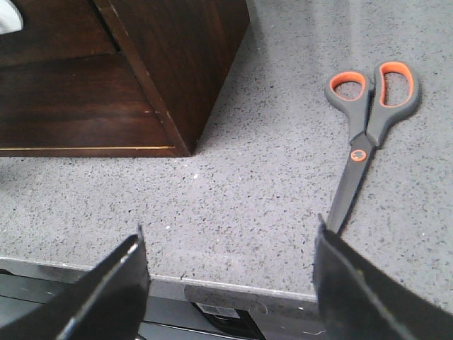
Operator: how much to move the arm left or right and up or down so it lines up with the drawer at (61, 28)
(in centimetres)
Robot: left: 11.6 cm / up: 7.3 cm
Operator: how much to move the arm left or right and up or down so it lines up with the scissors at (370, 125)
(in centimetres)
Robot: right: 11.4 cm / up: 0.1 cm
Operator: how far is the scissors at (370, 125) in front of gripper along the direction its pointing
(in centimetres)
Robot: ~17.0 cm
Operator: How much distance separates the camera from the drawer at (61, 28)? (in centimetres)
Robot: ~24.5 cm
